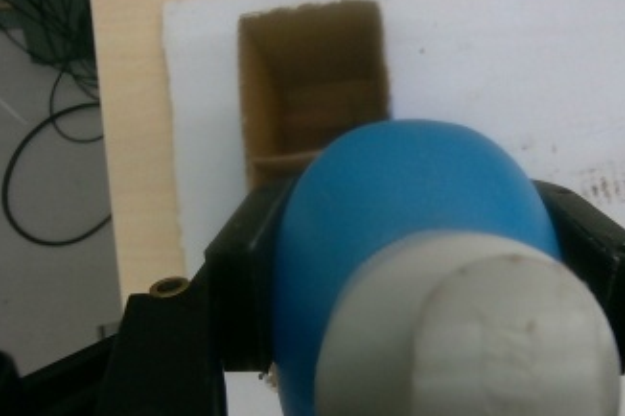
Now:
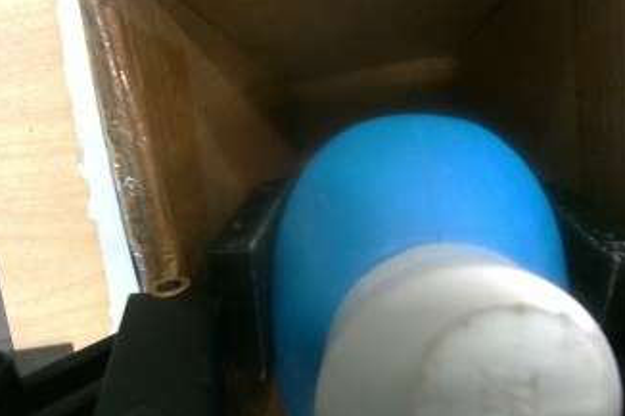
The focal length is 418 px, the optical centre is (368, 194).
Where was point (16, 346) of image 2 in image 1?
hidden
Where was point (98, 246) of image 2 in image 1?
[181, 263]
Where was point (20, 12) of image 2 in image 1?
[149, 133]
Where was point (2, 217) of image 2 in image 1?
[127, 246]
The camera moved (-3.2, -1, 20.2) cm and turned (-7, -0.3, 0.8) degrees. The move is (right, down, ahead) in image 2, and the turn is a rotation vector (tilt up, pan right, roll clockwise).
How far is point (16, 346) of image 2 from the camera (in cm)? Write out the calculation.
Same point in image 1: hidden, so can't triangulate
Depth by eye ≈ 26.8 cm
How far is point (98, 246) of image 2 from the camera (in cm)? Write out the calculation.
Same point in image 1: (181, 263)
Lens distortion: small
With the camera's turn undone = (181, 263) rotated by (7, 0.3, -0.8) degrees = (187, 214)
Shift in x = 187 - 98 = 89 px
Pixels from centre = 187 - 368 = -181 px
Depth = (focal length × move right - pixels from centre × move ahead) / shift = (418 × (-3.2) - (-181) × 20.2) / 89 = (-1337.6 - (-3656.2)) / 89 = 2318.6 / 89 = 26.1 cm
